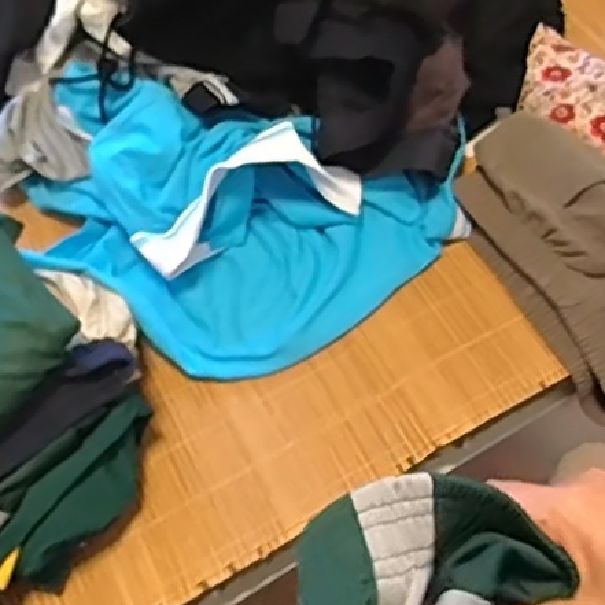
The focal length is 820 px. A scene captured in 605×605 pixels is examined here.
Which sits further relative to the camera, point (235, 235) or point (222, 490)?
point (235, 235)

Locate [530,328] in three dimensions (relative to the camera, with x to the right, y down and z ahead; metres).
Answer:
(0.218, 0.024, 0.768)

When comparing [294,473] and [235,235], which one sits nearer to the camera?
[294,473]

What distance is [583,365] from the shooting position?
0.76 m

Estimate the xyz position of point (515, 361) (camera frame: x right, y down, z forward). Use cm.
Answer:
(20.0, 5.5, 76.0)

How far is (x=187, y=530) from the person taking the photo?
0.71 meters

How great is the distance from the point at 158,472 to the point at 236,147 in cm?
30.9

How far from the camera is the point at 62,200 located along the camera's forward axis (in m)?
0.86

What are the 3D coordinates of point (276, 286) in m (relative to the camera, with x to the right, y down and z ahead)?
(-0.024, -0.017, 0.817)

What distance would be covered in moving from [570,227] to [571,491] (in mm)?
433

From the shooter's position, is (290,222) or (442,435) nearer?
(442,435)

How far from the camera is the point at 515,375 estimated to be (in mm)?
753

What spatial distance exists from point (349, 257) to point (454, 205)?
118mm

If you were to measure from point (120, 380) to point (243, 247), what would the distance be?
8.21 inches

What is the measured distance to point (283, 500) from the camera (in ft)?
2.38

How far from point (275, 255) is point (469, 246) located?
196mm

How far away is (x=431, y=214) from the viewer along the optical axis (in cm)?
80.8

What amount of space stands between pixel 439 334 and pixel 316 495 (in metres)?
0.19

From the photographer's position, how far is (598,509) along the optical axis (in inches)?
14.05

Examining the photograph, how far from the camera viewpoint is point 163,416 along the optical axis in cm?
76.7

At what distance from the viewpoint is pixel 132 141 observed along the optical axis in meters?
0.79
